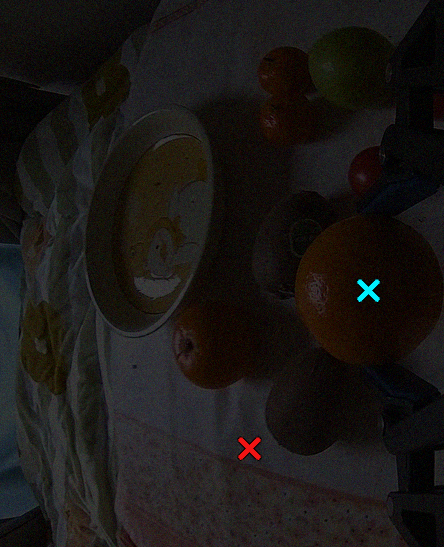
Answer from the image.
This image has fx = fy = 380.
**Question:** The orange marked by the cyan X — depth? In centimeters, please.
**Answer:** The orange marked by the cyan X sits about 12 centimeters away.

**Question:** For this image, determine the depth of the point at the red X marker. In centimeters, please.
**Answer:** 25 centimeters.

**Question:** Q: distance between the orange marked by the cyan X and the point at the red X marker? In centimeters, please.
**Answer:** Around 18 centimeters, point to point.

